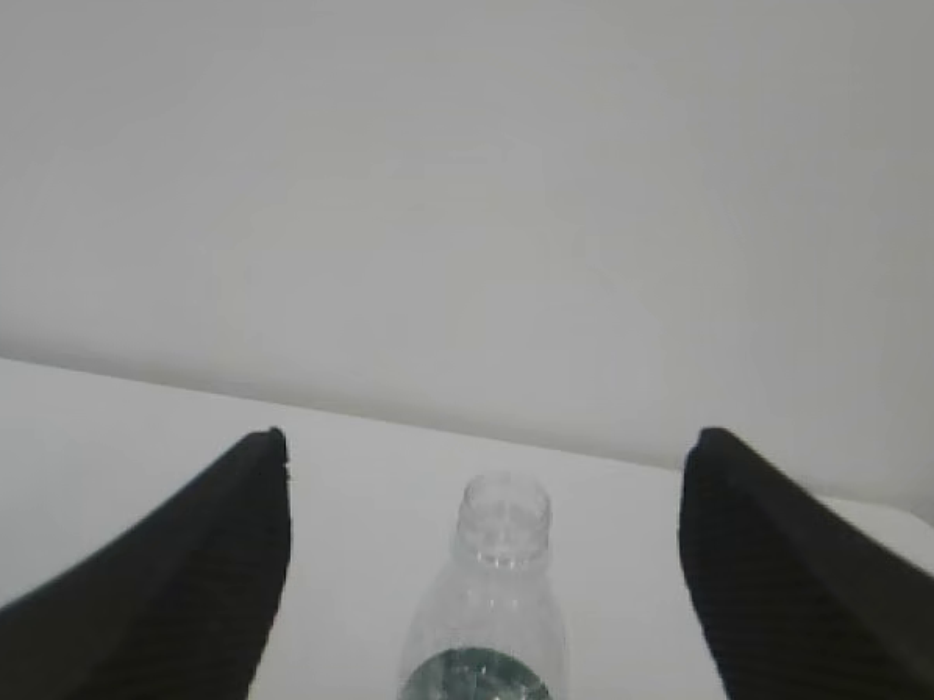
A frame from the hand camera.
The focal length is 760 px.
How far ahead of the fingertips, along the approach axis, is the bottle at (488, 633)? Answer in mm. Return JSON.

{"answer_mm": 93}

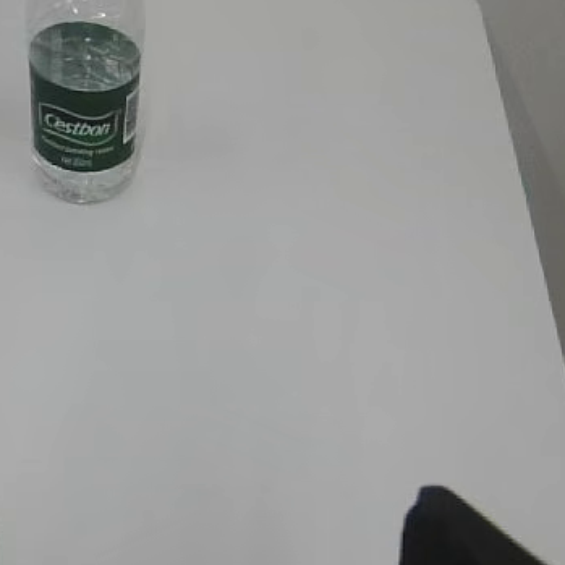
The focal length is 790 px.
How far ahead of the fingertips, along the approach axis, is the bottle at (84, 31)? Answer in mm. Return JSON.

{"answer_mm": 323}

